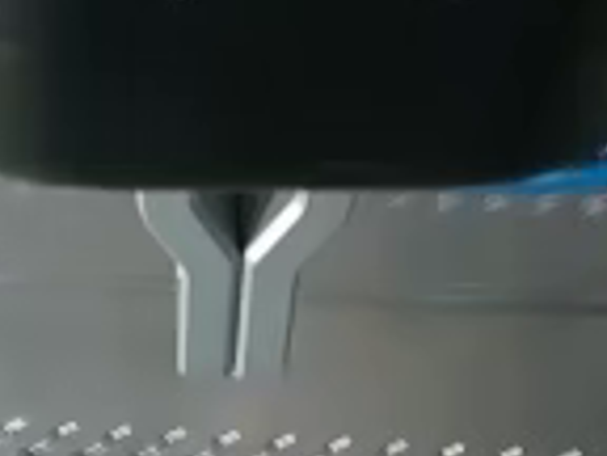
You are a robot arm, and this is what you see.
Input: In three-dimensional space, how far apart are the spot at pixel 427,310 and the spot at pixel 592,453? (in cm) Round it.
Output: Taking depth into account, the spot at pixel 427,310 and the spot at pixel 592,453 are 8 centimetres apart.
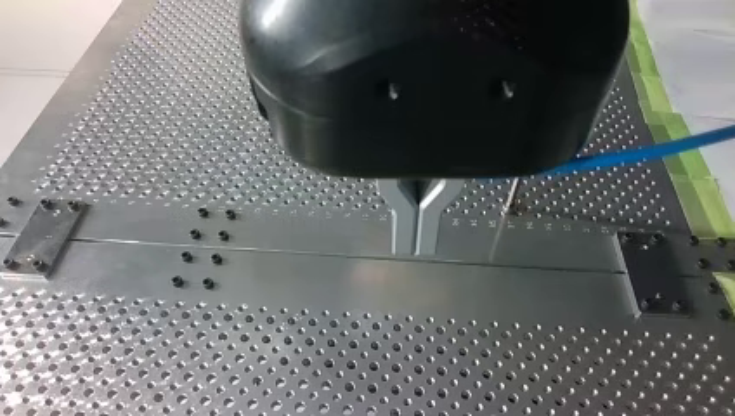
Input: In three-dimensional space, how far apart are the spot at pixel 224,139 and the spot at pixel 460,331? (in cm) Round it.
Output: Taking depth into account, the spot at pixel 224,139 and the spot at pixel 460,331 are 37 centimetres apart.
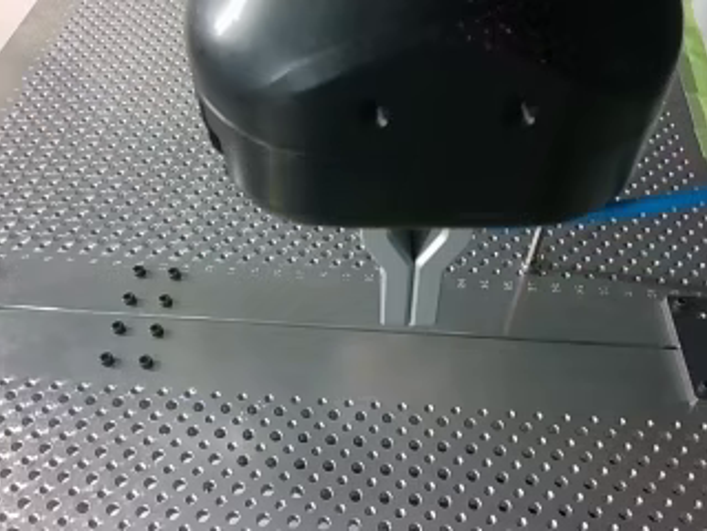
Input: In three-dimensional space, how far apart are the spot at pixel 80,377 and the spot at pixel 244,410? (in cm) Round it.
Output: Taking depth into account, the spot at pixel 80,377 and the spot at pixel 244,410 are 13 centimetres apart.
